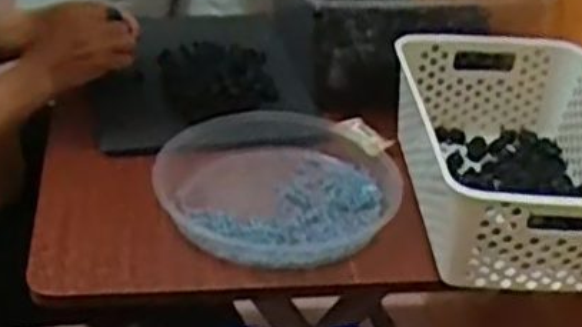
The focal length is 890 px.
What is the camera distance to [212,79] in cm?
106.4

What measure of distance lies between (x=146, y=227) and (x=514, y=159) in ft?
1.329

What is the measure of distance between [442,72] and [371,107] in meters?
0.109

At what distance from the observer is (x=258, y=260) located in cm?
79.6

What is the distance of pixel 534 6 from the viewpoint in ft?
3.578

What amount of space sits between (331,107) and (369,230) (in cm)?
29.6

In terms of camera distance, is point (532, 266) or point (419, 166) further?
point (419, 166)

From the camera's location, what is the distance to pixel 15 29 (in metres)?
1.101

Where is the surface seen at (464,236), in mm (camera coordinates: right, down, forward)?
(145, 61, 743)

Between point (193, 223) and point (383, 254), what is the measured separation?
180 millimetres

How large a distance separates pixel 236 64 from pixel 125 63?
0.132 meters

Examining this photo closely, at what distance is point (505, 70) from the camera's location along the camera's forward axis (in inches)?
40.67

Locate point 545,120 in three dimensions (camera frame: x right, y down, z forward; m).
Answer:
(0.287, -0.048, 1.008)

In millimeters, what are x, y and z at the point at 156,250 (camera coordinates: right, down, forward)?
(-124, 81, 817)

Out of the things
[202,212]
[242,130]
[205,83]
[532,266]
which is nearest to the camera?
[532,266]

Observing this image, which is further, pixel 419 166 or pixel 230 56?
pixel 230 56

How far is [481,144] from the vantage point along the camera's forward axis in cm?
97.4

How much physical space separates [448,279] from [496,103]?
0.293m

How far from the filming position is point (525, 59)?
979 mm

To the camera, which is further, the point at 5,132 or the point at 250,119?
the point at 250,119

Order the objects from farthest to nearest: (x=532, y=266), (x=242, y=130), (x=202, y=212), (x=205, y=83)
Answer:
(x=205, y=83) > (x=242, y=130) > (x=202, y=212) > (x=532, y=266)

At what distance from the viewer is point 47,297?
2.464 ft

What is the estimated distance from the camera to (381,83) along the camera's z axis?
3.426ft
